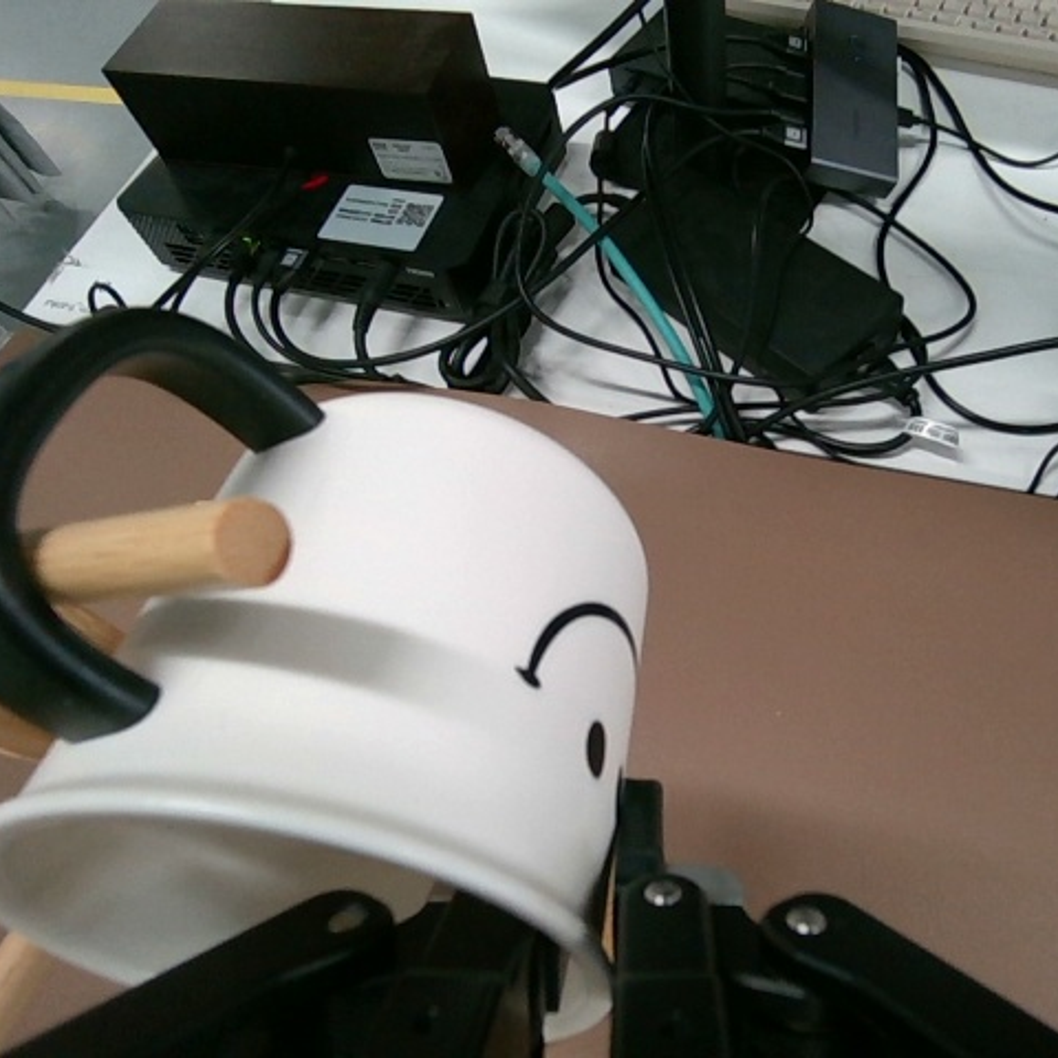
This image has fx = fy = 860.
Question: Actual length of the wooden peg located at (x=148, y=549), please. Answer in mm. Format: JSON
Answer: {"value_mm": 27}

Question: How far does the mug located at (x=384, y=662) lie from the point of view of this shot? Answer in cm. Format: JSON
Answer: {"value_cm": 11.2}

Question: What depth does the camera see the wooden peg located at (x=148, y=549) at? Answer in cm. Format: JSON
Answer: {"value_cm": 9.2}

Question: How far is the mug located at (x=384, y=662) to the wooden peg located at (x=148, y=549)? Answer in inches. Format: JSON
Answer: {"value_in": 1.2}

